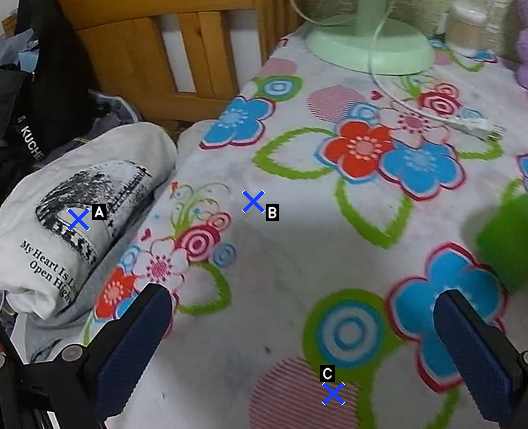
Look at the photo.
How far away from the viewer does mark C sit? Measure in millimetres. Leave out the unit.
144
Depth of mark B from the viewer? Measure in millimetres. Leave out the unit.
225
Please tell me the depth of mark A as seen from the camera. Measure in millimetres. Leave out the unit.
336
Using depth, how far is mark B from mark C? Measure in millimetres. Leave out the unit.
138
